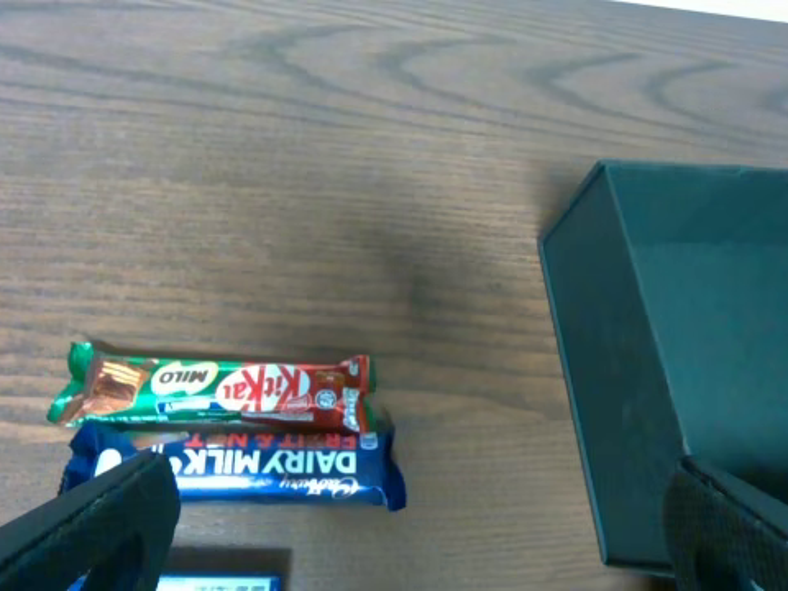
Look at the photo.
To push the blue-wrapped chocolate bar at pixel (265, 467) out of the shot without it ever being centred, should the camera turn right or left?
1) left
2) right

2) right

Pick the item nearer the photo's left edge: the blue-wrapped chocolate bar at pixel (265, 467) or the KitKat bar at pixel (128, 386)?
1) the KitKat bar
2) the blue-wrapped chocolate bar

1) the KitKat bar

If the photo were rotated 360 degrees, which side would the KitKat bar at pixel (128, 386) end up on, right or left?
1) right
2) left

2) left

